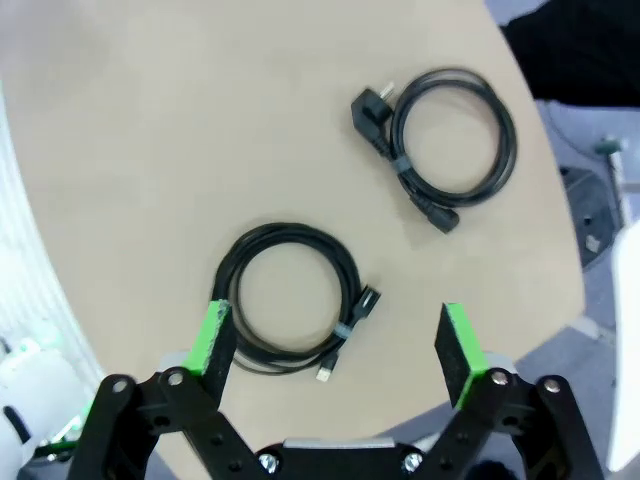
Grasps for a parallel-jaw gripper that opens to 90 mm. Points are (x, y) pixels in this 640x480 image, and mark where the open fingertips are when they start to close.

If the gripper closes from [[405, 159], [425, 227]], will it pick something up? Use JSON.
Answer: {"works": false, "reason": "finger_hits_object"}

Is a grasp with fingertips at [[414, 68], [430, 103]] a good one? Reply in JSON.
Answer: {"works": true}

